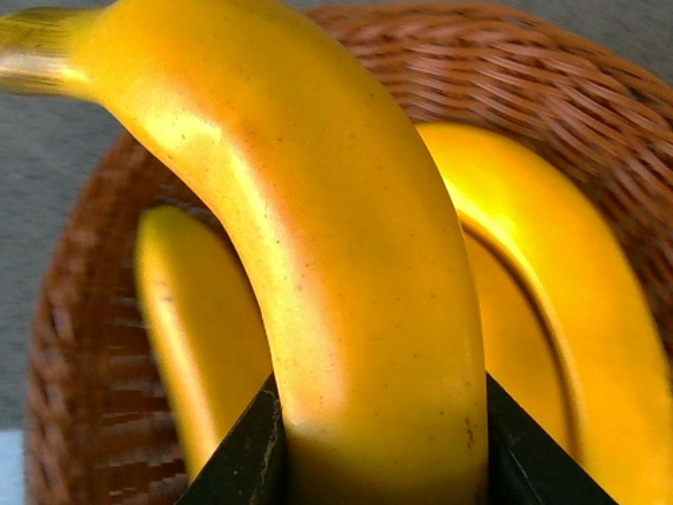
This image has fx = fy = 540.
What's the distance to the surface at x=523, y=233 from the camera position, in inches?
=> Roughly 7.0 in.
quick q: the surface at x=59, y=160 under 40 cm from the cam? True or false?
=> True
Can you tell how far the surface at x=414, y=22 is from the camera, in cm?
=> Looks like 19.2 cm.
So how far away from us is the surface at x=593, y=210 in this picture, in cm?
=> 18.1 cm from the camera.
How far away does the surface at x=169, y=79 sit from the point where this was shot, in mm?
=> Somewhere near 82 mm.
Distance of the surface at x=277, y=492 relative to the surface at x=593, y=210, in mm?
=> Straight line: 151 mm.
